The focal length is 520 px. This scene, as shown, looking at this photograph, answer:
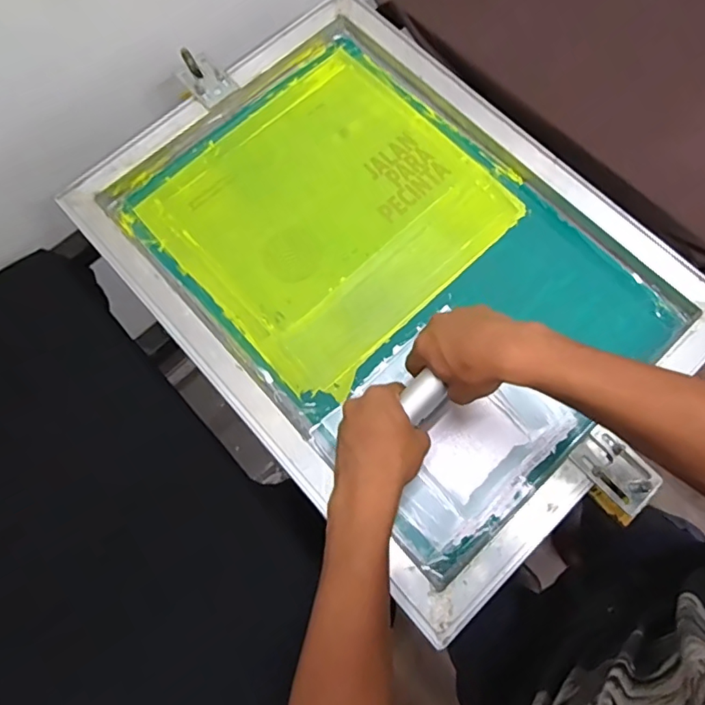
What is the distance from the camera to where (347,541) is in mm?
351

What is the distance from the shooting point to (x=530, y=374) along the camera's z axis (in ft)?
1.199

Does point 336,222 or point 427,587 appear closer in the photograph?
point 427,587

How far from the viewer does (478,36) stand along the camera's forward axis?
78.7 centimetres

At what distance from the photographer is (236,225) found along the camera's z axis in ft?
2.188

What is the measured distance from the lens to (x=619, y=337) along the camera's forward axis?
554 mm

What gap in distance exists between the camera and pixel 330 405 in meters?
0.585

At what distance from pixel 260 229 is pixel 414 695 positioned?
111.5 cm

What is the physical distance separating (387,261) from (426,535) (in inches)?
12.12

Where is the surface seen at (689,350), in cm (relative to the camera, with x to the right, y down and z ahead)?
(36.3, -0.2, 51.8)

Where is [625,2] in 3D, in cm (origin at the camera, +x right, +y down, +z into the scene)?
(37.9, -48.8, 67.0)

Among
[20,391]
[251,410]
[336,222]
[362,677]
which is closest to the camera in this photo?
[362,677]

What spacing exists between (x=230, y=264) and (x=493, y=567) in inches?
17.62

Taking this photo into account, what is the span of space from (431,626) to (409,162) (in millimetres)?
520

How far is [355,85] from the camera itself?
0.695 m

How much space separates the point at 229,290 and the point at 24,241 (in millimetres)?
498

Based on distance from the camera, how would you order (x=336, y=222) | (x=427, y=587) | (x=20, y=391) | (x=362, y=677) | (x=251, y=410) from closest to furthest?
(x=362, y=677) < (x=427, y=587) < (x=251, y=410) < (x=336, y=222) < (x=20, y=391)

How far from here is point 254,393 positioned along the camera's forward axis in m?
0.575

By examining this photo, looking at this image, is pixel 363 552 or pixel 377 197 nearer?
pixel 363 552

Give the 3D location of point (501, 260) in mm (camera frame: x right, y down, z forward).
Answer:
(180, -111, 605)

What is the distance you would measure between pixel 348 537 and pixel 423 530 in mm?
201

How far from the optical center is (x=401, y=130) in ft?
2.187
